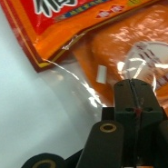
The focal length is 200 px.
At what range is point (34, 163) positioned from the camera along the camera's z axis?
62mm

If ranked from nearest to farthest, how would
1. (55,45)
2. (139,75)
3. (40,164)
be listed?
(40,164) → (139,75) → (55,45)

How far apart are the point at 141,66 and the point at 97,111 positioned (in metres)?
0.033

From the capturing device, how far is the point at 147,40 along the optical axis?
0.112 metres

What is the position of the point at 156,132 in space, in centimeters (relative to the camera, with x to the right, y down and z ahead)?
(2.7, 1.8, 7.0)

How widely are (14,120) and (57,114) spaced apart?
0.027 meters

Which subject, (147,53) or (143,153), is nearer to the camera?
(143,153)

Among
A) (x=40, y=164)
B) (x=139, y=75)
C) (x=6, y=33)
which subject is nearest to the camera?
(x=40, y=164)

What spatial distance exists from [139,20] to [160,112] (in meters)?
0.070

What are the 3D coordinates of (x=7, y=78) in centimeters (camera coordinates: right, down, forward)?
(-5.0, -0.3, 14.0)

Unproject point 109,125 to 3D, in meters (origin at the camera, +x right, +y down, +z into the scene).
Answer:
(0.010, 0.015, 0.072)

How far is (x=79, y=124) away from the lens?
117 millimetres

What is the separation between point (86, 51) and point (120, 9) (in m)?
0.036

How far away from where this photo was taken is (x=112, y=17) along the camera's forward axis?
12.2cm

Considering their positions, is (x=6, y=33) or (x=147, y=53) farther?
(x=6, y=33)

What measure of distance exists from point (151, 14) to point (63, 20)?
0.059 metres

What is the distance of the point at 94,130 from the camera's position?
71 millimetres

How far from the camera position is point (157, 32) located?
4.51 inches

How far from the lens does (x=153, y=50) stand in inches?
4.20

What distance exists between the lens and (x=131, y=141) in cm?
7.6

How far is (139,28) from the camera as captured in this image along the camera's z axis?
0.118m

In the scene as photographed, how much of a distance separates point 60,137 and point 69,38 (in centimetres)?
5.9
